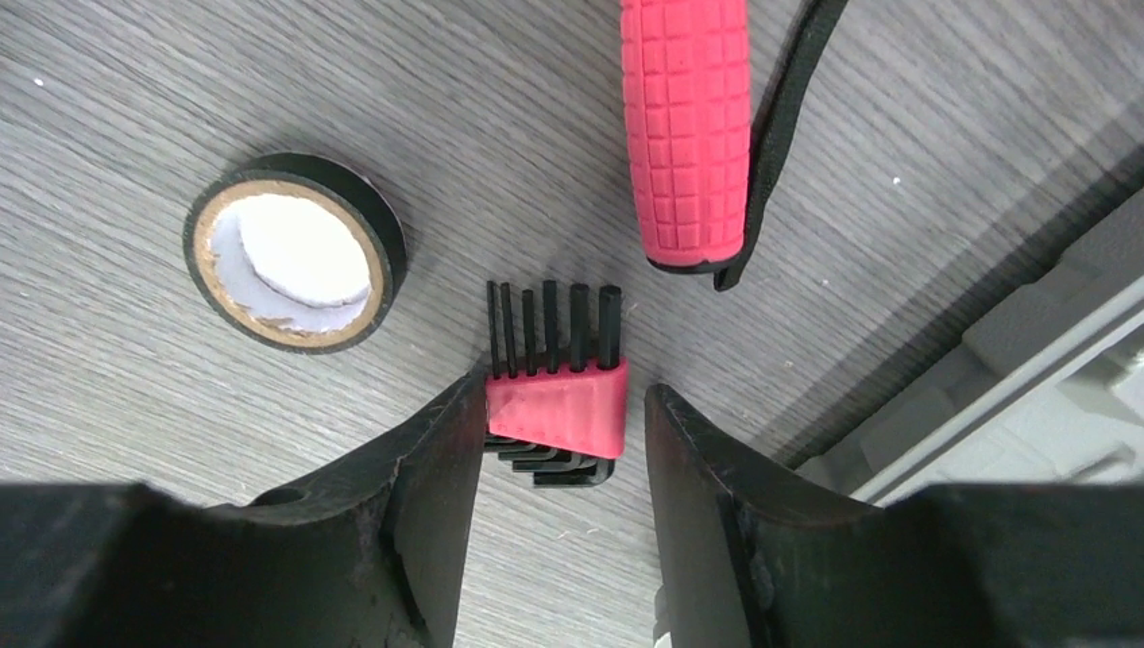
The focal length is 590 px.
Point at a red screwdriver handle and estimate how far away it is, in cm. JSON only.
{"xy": [684, 34], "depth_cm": 9.0}
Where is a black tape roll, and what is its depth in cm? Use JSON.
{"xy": [296, 324], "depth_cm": 13.0}
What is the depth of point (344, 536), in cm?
5.8
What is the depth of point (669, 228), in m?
0.106
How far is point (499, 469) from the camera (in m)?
0.167
